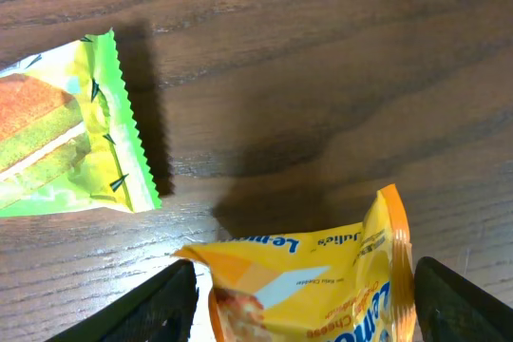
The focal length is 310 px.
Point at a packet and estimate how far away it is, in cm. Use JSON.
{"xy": [315, 286], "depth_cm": 8.2}
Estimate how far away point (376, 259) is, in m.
0.084
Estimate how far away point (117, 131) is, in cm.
9.5
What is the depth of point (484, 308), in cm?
6.3
